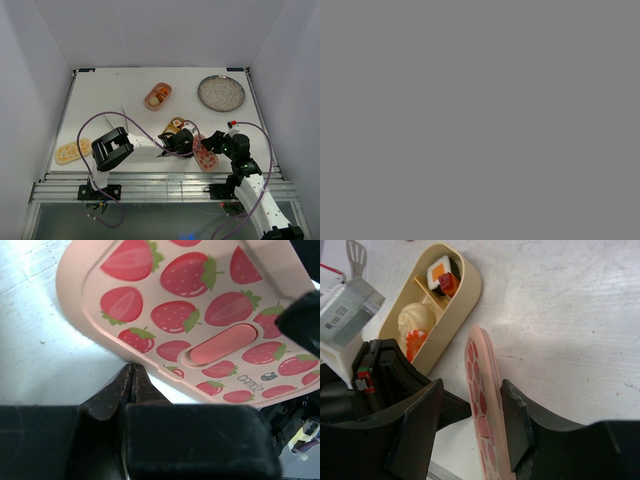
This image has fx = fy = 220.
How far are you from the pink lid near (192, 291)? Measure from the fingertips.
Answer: It measures 0.07 meters.
